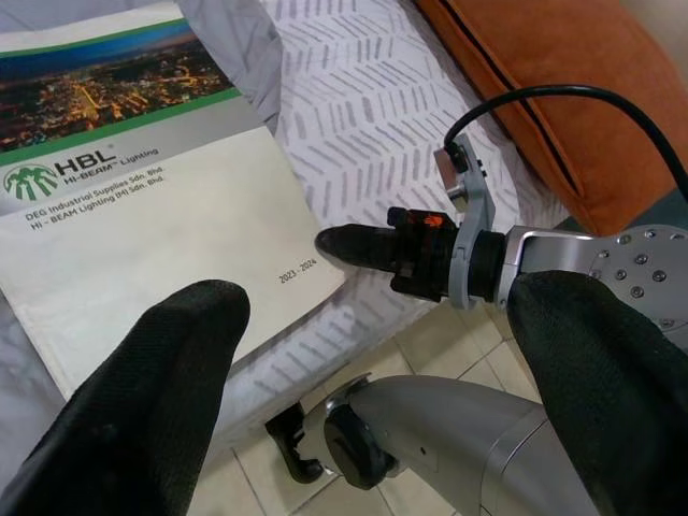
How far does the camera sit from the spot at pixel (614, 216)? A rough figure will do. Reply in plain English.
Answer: Along the camera's viewing axis, the spot at pixel (614, 216) is 433 mm out.
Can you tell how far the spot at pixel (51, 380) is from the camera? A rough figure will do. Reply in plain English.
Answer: The depth at the spot at pixel (51, 380) is 213 mm.
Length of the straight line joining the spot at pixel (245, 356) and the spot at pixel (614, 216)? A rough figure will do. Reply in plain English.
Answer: Straight-line distance, the spot at pixel (245, 356) to the spot at pixel (614, 216): 379 mm.
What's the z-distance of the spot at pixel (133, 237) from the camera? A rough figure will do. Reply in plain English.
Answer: The spot at pixel (133, 237) sits 263 mm from the camera.
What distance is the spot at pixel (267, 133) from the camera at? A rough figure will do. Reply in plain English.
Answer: The camera sees the spot at pixel (267, 133) at a depth of 327 mm.
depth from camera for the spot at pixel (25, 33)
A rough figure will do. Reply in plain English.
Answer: The z-distance from the camera to the spot at pixel (25, 33) is 294 mm.
